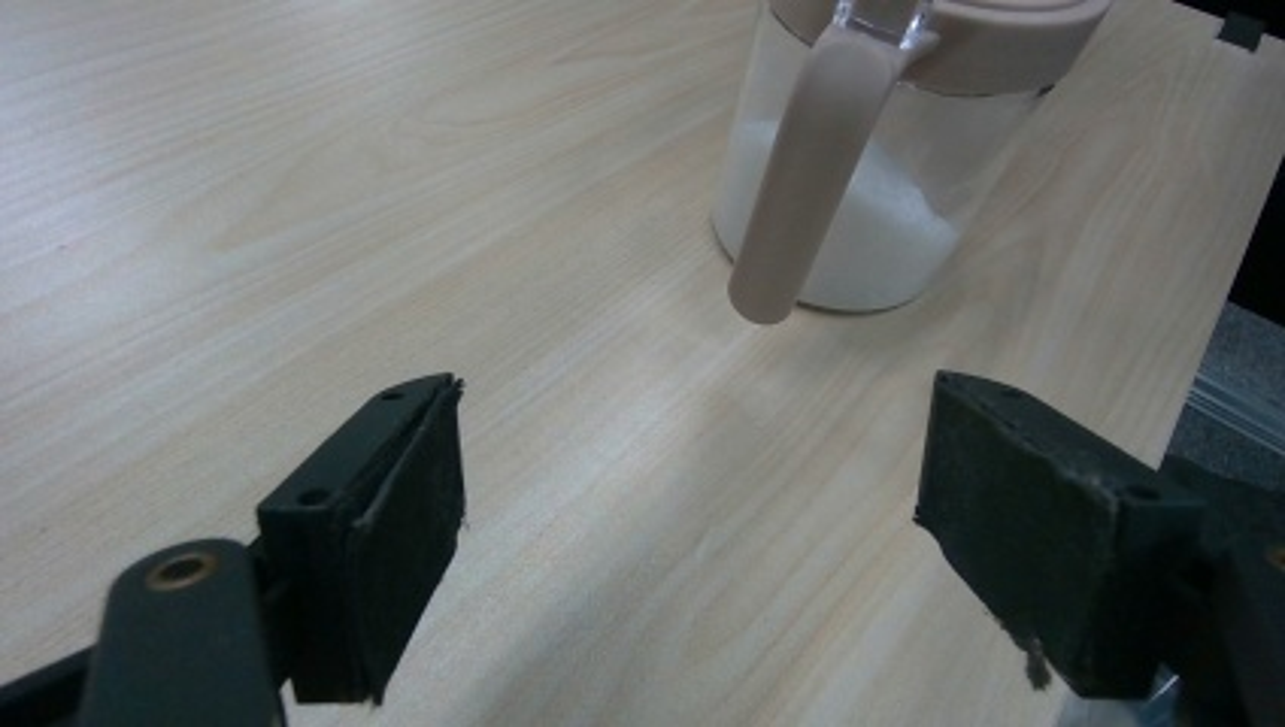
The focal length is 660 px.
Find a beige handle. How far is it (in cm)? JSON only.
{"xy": [853, 65], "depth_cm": 12.6}
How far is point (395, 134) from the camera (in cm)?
24.0
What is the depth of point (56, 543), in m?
0.139
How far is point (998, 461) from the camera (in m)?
0.081
